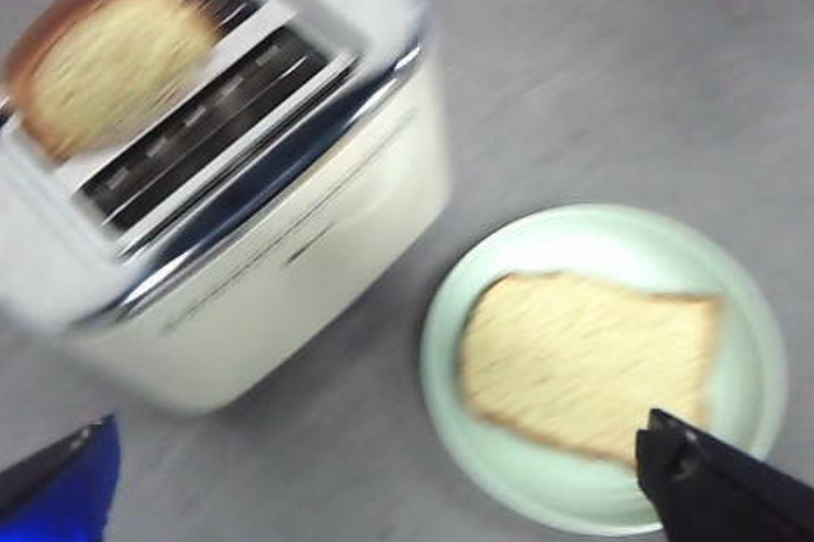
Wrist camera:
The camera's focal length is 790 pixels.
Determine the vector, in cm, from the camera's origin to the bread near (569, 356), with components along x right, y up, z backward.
(11.2, -4.7, -47.8)
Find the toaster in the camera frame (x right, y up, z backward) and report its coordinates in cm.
(-8.9, 1.0, -35.0)
